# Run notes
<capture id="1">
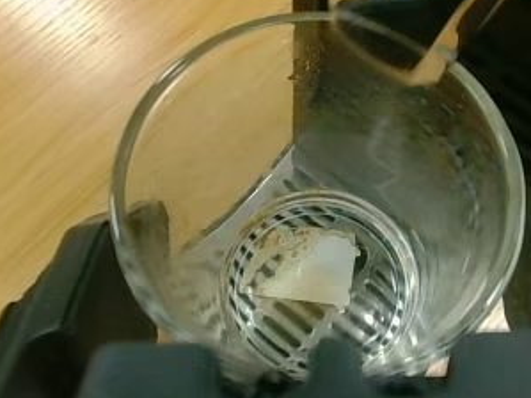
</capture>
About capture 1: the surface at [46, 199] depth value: 21cm.
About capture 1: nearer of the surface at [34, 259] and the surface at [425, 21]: The surface at [425, 21].
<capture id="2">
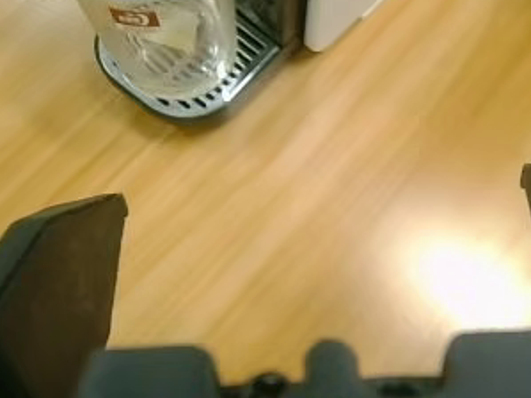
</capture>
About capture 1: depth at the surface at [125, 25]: 25cm.
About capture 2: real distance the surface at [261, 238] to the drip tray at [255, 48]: 10cm.
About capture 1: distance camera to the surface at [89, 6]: 25cm.
